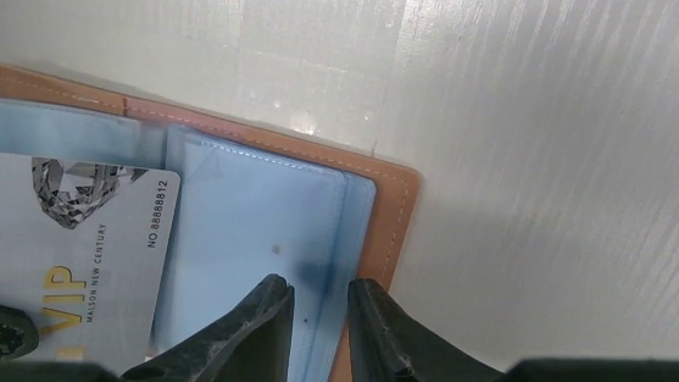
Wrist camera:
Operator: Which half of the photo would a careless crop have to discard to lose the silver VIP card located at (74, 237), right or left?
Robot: left
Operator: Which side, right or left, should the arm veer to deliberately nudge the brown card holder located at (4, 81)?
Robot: left
